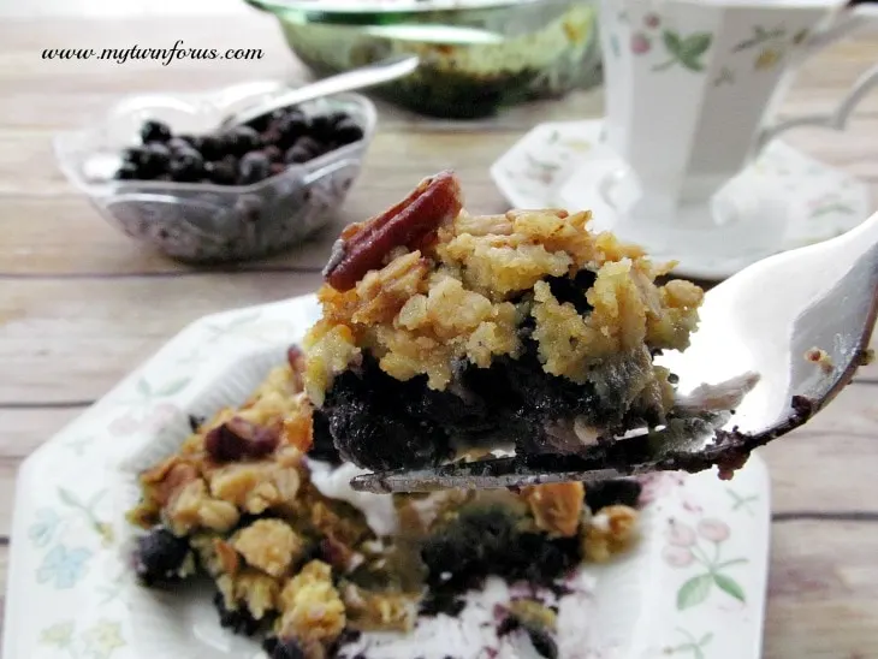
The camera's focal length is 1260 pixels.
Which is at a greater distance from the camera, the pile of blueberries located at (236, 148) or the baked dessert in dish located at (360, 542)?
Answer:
pile of blueberries
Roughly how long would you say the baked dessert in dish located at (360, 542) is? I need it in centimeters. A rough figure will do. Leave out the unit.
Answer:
13
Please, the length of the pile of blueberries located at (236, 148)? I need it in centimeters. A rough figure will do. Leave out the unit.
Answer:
9
